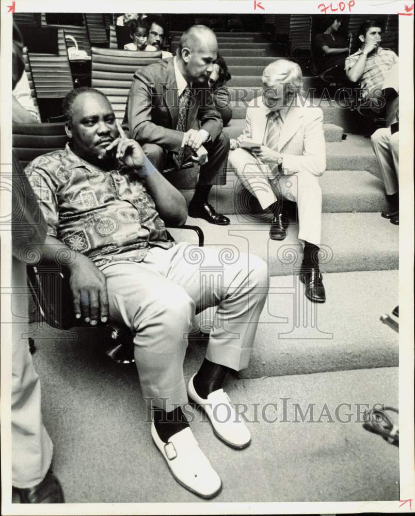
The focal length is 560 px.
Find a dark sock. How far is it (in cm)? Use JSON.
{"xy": [209, 378], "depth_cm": 184.3}
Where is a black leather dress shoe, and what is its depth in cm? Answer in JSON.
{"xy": [41, 492], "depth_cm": 167.0}
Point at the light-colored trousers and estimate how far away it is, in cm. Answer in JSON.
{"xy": [25, 396], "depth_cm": 165.9}
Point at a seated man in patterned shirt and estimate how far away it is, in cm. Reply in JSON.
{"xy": [149, 279], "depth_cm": 166.0}
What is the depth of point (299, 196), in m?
2.148
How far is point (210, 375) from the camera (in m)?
1.840
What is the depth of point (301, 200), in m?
2.143
